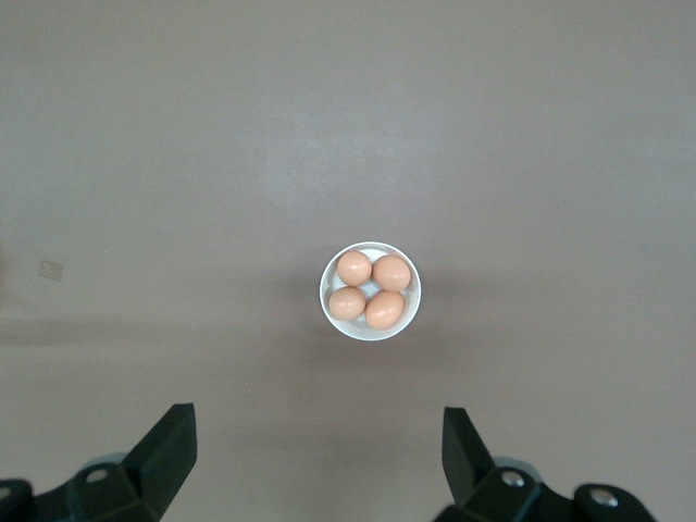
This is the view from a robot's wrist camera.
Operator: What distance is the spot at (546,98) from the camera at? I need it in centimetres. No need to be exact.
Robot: 51 cm.
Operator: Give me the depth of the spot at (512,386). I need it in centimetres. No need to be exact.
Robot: 56 cm.
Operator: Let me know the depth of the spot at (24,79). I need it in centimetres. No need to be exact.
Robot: 51 cm.
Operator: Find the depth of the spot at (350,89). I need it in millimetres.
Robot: 511 mm.
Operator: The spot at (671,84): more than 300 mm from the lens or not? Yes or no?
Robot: Yes.
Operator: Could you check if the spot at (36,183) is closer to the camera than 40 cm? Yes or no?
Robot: No.
